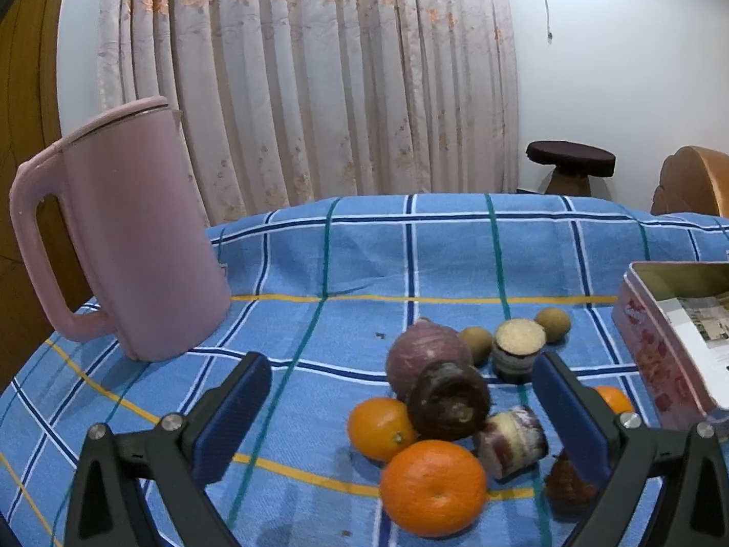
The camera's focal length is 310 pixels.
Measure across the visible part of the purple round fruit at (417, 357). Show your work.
Physical size ≈ 4.6 cm
Opposite edges: (386, 375), (459, 334)
Size in pixels = √((459 − 386)² + (375 − 334)²) = 84 px
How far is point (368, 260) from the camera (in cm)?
28.3
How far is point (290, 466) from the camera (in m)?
0.139
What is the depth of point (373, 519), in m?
0.115
